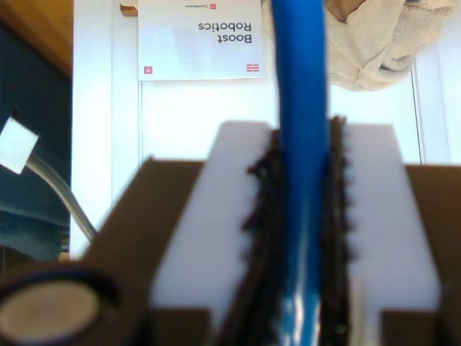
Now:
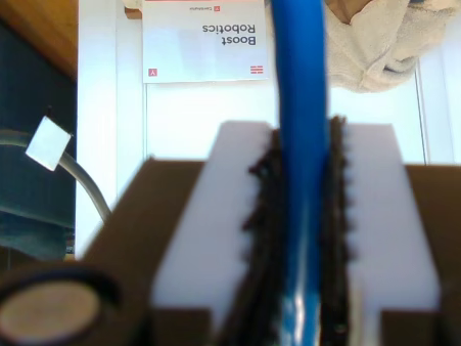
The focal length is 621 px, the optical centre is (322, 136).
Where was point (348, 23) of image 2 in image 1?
[344, 21]
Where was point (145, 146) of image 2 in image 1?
[141, 145]
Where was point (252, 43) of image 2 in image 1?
[249, 41]
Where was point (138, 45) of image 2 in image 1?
[134, 43]
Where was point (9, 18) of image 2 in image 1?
[4, 16]
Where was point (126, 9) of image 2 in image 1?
[122, 7]
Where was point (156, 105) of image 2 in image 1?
[152, 103]
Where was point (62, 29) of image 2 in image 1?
[58, 26]
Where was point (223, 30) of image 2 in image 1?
[219, 28]
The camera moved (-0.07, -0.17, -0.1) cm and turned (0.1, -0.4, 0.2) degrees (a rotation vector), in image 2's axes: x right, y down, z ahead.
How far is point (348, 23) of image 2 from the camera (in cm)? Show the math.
In image 1: (344, 21)
Lens distortion: small
Corrected for the turn = (344, 21) rotated by (-0.1, 0.4, -0.2) degrees = (348, 22)
Disparity in y = 22 − 23 = -1 px, too small to triangulate
Estimated depth ≈ 156.4 cm
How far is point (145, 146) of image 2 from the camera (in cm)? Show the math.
In image 1: (141, 145)
Lens distortion: small
Corrected for the turn = (141, 145) rotated by (-0.1, 0.4, -0.2) degrees = (146, 147)
Disparity in x = 146 − 145 = 1 px, too small to triangulate
Estimated depth ≈ 162.4 cm
